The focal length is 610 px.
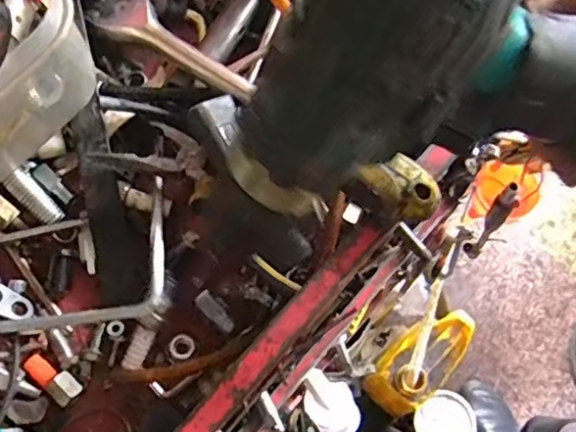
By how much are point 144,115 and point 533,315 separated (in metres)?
1.314

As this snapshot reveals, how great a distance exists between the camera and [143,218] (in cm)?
34.0

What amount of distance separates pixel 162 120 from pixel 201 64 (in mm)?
38

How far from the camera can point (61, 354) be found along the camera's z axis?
1.038 feet

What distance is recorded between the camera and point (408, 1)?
17.0 centimetres

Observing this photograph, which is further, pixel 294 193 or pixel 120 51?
pixel 120 51

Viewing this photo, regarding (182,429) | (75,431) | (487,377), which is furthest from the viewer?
(487,377)

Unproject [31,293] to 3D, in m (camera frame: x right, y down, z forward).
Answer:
(-0.139, 0.042, 0.327)

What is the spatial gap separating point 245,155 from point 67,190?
0.515 ft

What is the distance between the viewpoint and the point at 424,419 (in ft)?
3.995

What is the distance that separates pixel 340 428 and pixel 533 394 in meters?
0.589

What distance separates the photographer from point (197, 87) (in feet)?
1.108

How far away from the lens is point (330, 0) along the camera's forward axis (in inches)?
7.02

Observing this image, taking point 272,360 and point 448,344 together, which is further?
point 448,344

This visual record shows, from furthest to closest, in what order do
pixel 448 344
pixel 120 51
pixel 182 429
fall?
pixel 448 344 → pixel 120 51 → pixel 182 429

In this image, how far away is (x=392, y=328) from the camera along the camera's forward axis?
1391 mm

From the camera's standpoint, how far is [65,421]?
0.310 meters

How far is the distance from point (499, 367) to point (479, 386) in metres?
0.087

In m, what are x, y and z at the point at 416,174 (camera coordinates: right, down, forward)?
(0.058, -0.019, 0.275)

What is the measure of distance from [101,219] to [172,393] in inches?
3.96

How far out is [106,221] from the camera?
0.330 metres

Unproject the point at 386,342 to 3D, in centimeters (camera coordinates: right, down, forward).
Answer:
(22.3, 28.7, 137.8)
